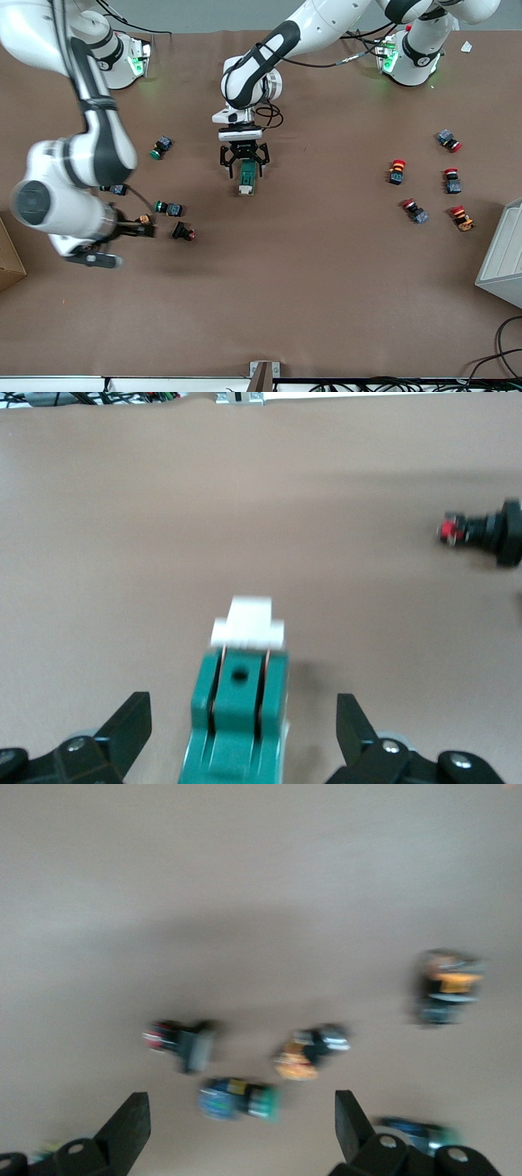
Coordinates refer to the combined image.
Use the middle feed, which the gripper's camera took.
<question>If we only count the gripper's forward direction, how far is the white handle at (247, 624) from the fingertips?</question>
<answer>0.8 cm or so.</answer>
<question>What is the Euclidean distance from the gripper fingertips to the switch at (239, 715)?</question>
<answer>Approximately 2.5 cm.</answer>
